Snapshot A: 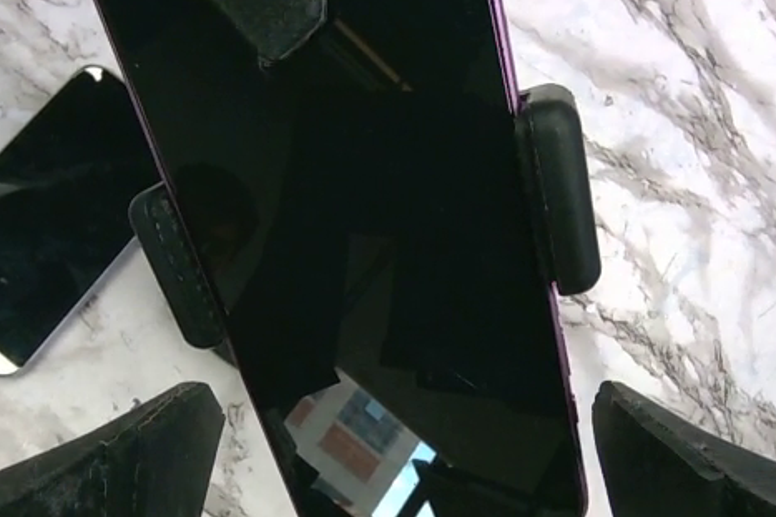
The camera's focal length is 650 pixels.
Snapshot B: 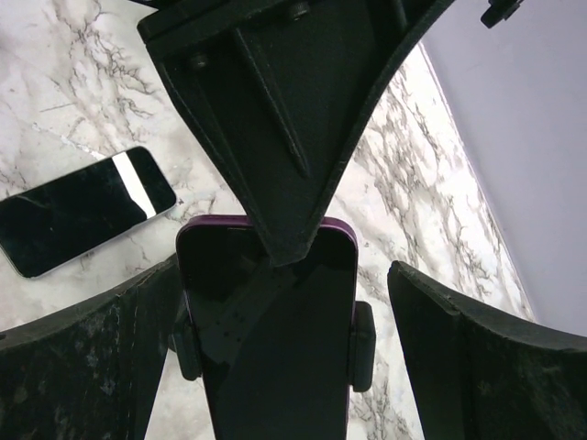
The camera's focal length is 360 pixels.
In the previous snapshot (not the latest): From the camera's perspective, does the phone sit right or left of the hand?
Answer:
left
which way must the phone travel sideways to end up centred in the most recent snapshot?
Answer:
right
